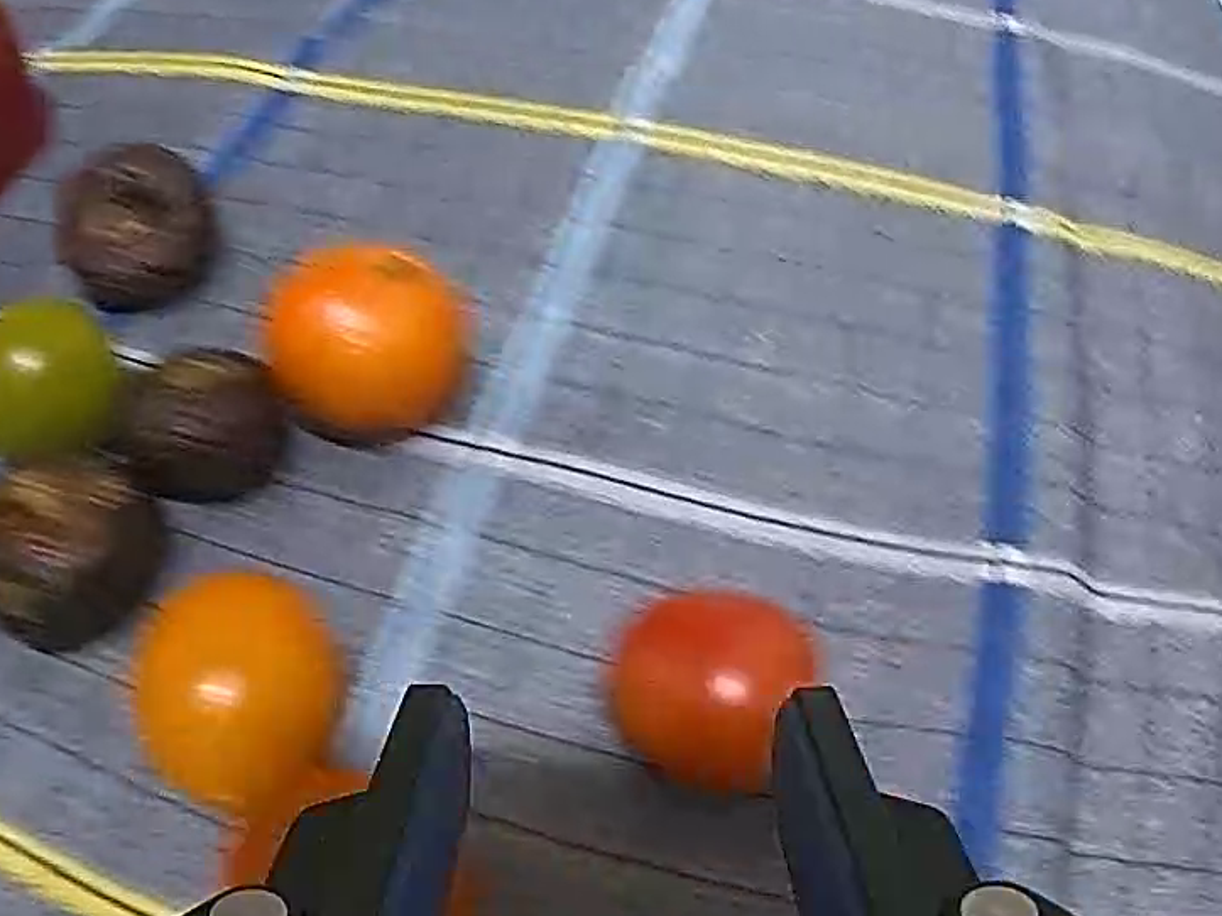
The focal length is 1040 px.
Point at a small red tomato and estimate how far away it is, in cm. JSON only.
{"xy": [703, 671], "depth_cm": 15.4}
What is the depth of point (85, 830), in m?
0.159
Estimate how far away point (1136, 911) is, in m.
0.151
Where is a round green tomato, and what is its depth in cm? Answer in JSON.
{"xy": [36, 381], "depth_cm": 18.4}
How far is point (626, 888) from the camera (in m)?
0.158
